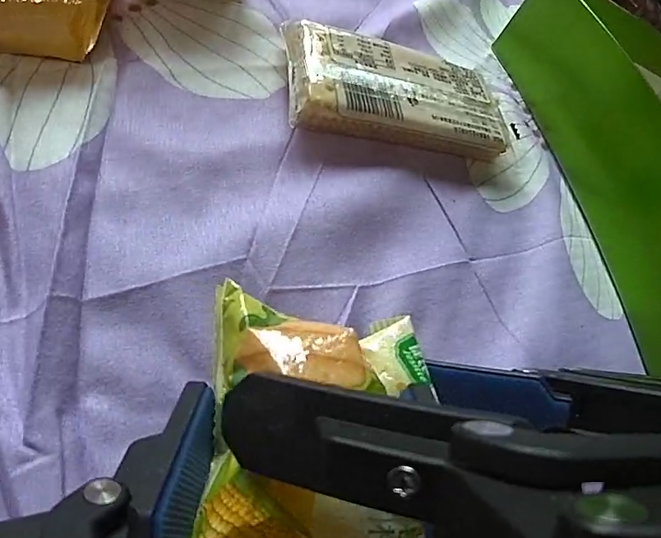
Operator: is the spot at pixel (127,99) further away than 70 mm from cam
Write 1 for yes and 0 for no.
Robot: 1
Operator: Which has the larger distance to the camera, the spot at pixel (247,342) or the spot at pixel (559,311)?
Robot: The spot at pixel (559,311)
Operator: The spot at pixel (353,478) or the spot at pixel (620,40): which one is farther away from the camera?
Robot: The spot at pixel (620,40)
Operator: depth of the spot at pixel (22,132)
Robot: Roughly 139 mm
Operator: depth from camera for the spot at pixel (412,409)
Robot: Roughly 76 mm
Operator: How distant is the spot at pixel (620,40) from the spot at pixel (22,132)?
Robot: Roughly 370 mm
